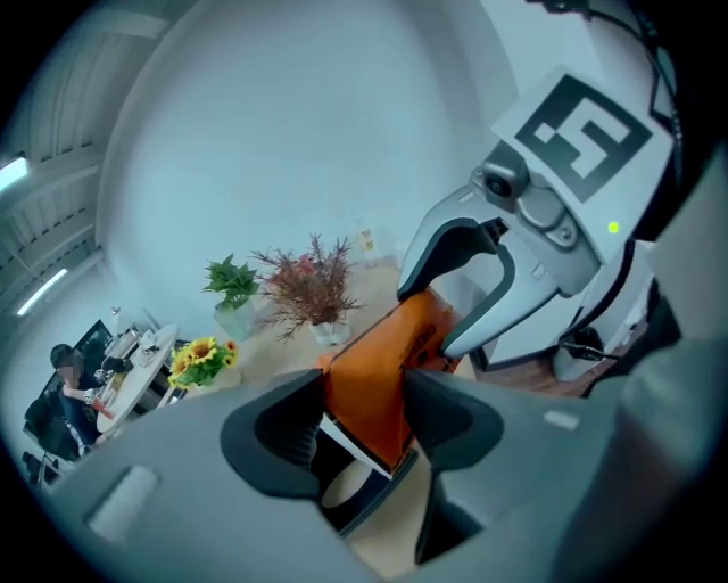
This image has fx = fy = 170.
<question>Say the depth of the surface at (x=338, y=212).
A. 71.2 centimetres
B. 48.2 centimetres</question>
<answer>A</answer>
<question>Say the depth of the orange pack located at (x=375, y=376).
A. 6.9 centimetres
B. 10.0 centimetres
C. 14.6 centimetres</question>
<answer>B</answer>
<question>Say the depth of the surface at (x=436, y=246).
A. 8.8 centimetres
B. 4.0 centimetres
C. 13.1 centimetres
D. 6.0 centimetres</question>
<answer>C</answer>
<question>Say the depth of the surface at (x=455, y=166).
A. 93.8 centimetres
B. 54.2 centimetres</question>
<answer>B</answer>
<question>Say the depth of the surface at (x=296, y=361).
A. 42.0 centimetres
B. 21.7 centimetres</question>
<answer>A</answer>
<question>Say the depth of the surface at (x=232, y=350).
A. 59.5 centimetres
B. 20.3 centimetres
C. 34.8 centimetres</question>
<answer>C</answer>
